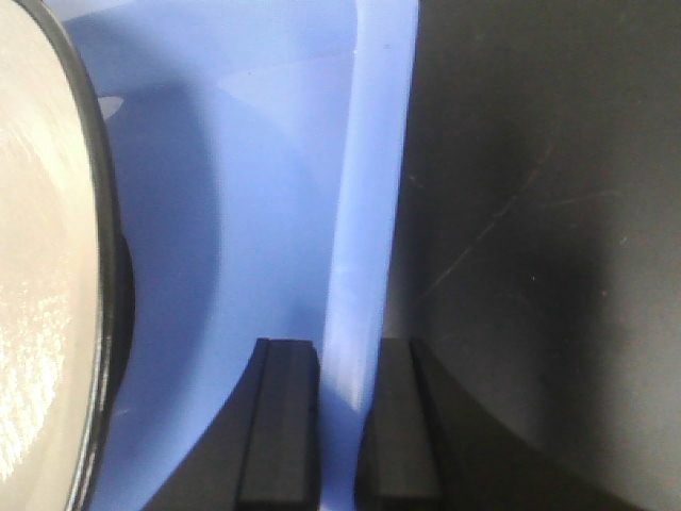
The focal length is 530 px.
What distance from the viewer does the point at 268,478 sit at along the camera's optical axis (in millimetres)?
71

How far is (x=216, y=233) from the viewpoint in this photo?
20.9cm

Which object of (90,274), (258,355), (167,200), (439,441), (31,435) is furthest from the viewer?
(167,200)

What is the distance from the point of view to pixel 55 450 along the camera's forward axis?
0.491ft

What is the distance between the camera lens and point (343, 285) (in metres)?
0.10

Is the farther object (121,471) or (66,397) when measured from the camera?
(121,471)

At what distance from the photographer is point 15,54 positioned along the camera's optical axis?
0.15m

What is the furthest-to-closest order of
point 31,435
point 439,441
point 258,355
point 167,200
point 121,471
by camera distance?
point 167,200 > point 121,471 > point 31,435 > point 258,355 > point 439,441

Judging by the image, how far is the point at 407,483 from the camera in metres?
0.07

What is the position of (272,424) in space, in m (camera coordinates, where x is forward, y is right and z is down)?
(0.081, -0.010, 0.028)

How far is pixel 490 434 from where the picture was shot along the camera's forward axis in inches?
2.95

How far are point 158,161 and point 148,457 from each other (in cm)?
11.6

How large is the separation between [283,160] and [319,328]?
0.07 metres

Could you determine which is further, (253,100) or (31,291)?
(253,100)

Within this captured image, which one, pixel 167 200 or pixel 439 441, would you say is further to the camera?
pixel 167 200

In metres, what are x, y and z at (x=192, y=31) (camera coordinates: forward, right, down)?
(0.188, -0.052, -0.074)

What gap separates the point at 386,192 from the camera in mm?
104

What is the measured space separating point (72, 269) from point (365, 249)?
10.1 cm

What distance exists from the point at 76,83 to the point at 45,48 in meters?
0.03

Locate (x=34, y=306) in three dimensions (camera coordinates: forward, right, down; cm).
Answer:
(16.5, -9.4, 2.0)

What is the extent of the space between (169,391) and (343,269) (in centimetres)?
12.9

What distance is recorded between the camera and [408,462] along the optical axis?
2.97 inches

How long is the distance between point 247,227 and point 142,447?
0.289 feet
